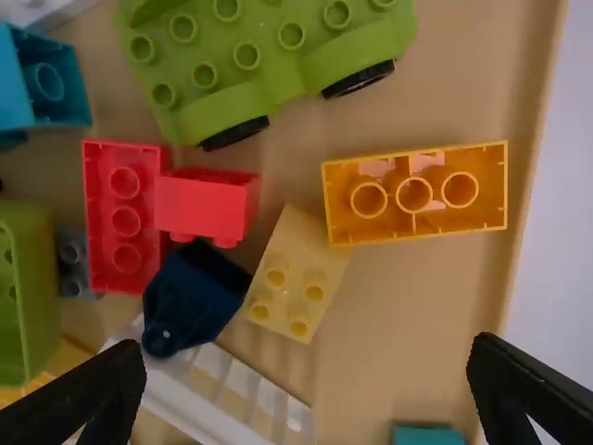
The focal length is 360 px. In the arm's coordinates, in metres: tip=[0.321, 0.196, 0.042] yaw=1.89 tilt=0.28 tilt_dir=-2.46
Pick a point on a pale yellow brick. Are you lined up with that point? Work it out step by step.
Pale yellow brick: pixel (295, 264)
Where the gripper would land: (318, 291)
Offset right in the image ≈ -0.009 m
Offset up in the image ≈ 0.010 m
Image right, in the arm's axes = (cos(yaw), sin(yaw)) = (cos(1.89), sin(1.89)) = (-0.314, 0.949)
Image up, in the arm's axes = (-sin(yaw), cos(yaw)) = (-0.949, -0.314)
Move = offset right × image right + offset up × image up = -0.009 × (-0.314, 0.949) + 0.010 × (-0.949, -0.314) = (-0.007, -0.012) m
New position = tip + move = (0.321, 0.196) + (-0.007, -0.012) = (0.314, 0.184) m
Distance to move = √((-0.007)² + (-0.012)²) = 0.014 m
Lined up (within 0.02 m)? 0.014 < 0.02, so yes
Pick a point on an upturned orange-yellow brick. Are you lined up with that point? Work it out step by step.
Upturned orange-yellow brick: pixel (463, 190)
Where the gripper would land: (318, 291)
Offset right in the image ≈ 0.053 m
Offset up in the image ≈ 0.039 m
Image right, in the arm's axes = (cos(yaw), sin(yaw)) = (cos(1.89), sin(1.89)) = (-0.314, 0.949)
Image up, in the arm's axes = (-sin(yaw), cos(yaw)) = (-0.949, -0.314)
Move = offset right × image right + offset up × image up = 0.053 × (-0.314, 0.949) + 0.039 × (-0.949, -0.314) = (-0.054, 0.038) m
New position = tip + move = (0.321, 0.196) + (-0.054, 0.038) = (0.267, 0.234) m
Distance to move = √((-0.054)² + 0.038²) = 0.066 m
Lined up (within 0.02 m)? 0.066 ≥ 0.02, so no
